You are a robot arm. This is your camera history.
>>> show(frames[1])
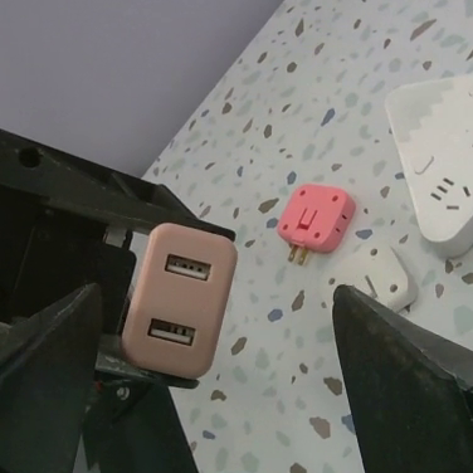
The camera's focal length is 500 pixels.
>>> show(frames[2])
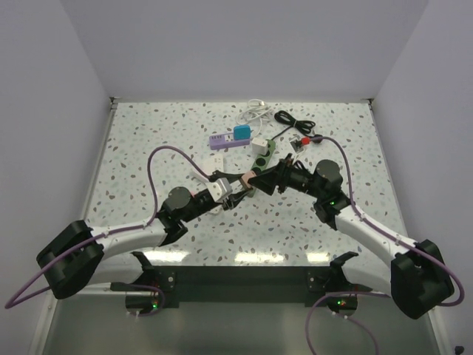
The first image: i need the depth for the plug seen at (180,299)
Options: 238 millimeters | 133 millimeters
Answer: 133 millimeters
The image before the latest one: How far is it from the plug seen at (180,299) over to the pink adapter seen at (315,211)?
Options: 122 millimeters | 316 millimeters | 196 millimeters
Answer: 316 millimeters
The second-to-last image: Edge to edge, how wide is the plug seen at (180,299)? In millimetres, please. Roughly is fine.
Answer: 25 millimeters.
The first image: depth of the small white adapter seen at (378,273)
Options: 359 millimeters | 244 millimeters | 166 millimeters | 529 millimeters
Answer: 359 millimeters
